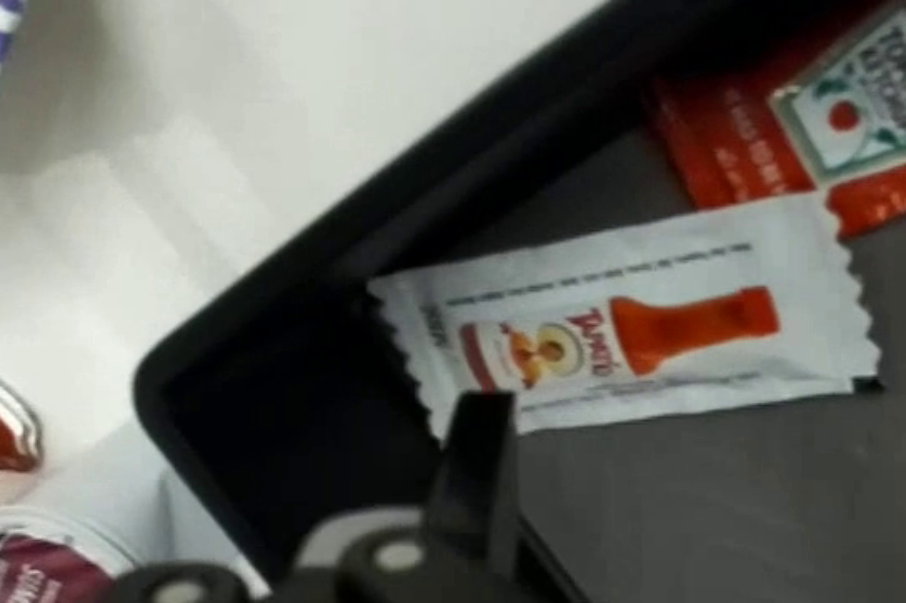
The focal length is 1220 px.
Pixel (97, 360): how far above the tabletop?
0.000 m
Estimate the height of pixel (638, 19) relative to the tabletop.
0.045 m
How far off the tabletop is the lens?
0.203 m
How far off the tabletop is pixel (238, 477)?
0.031 m
